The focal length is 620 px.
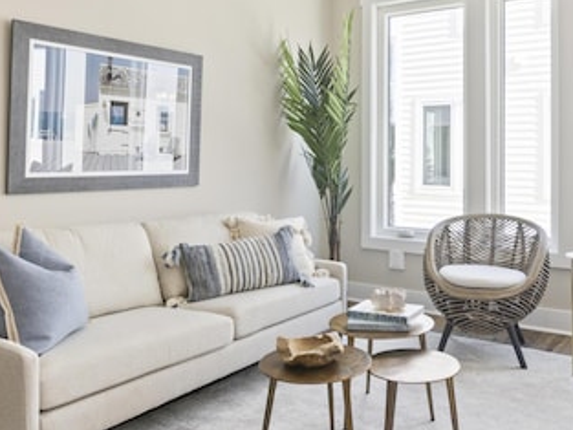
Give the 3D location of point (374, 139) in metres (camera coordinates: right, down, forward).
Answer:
(0.73, -0.62, 4.99)

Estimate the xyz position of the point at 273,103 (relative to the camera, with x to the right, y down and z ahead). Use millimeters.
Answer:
(-83, -843, 4659)

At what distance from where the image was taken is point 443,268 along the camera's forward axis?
3.90 m

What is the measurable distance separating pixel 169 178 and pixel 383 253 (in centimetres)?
188

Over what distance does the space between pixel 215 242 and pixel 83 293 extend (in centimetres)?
98

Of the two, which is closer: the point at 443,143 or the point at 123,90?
the point at 123,90

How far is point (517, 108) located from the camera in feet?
13.8

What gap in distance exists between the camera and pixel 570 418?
2798mm

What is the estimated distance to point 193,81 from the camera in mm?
4027

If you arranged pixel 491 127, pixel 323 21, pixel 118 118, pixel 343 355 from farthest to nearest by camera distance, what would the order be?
pixel 323 21, pixel 491 127, pixel 118 118, pixel 343 355

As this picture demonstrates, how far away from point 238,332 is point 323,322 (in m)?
0.72

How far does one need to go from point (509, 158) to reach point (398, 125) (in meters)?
1.01

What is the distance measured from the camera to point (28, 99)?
3247 mm

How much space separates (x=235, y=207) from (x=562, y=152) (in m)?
2.29

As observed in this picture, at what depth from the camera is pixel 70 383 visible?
248 centimetres

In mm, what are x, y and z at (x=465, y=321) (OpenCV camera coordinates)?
(1070, 627, 3622)

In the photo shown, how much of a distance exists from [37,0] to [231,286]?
1.76 metres

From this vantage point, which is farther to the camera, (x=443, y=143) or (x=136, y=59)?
(x=443, y=143)

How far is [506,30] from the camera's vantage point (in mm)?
4248

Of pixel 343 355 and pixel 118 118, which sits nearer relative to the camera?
pixel 343 355

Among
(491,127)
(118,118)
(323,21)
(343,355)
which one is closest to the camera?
(343,355)

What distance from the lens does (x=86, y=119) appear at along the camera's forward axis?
350 cm

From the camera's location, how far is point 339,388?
10.6 feet
